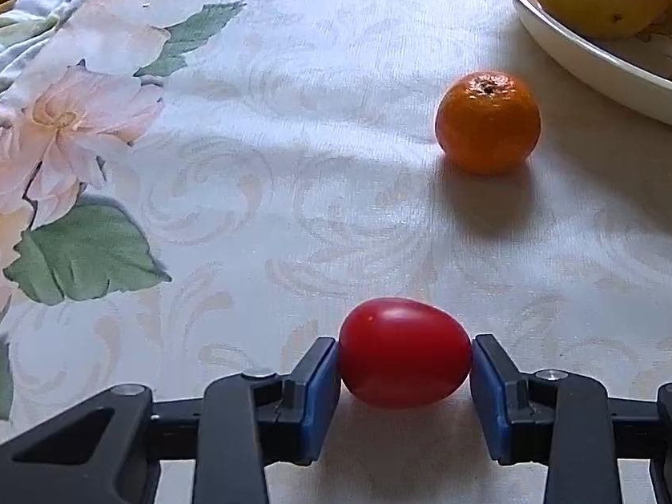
Does moving the loose mandarin to where the small red tomato at (405,353) is mean moving it farther from the camera or closer to the camera?
=> closer
Relative to the photo, should the small red tomato at (405,353) be pushed down or up so it arrives at the loose mandarin?
=> up
Is the loose mandarin too wide relative to a 83 millimeters gripper opening?
=> No
In which horizontal direction must the loose mandarin be translated to be centred in the frame?
=> left
